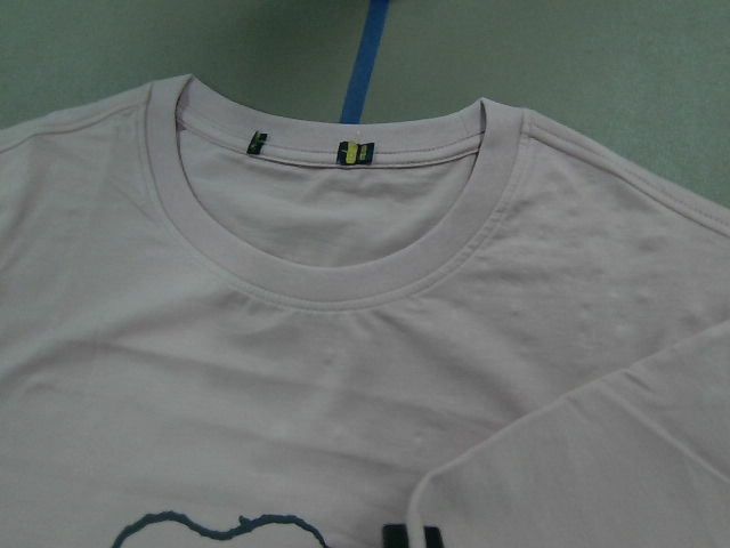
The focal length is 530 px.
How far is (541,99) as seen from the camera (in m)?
0.246

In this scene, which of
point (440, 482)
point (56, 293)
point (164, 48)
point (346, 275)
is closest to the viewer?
point (440, 482)

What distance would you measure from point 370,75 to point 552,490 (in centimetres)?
20.4

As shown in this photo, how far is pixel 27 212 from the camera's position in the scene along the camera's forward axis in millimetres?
275

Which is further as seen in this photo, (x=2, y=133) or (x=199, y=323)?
(x=2, y=133)

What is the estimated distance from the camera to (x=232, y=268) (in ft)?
0.811

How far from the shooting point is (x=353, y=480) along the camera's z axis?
0.212 metres

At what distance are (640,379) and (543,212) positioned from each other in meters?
0.078

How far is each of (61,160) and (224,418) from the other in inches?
6.62

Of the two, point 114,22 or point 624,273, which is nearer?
point 624,273

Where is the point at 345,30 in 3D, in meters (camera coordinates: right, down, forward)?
(-0.011, -0.126, 0.275)

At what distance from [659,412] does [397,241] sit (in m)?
0.125

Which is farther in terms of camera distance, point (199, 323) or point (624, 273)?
point (199, 323)

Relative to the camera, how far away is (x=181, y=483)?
22.2cm

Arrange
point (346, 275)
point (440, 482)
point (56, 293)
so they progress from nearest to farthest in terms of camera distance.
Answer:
point (440, 482), point (346, 275), point (56, 293)

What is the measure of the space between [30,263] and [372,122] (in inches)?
7.32

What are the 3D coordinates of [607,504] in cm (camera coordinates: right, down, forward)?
(8.9, 8.6, 19.5)

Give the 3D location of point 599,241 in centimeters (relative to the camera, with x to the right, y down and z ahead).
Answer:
(9.9, -1.3, 22.4)

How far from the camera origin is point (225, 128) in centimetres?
26.9

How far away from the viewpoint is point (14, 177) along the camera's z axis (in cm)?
28.3

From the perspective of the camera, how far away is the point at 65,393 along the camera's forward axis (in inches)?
9.54

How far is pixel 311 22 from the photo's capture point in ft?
0.917

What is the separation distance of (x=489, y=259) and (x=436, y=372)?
0.054 m
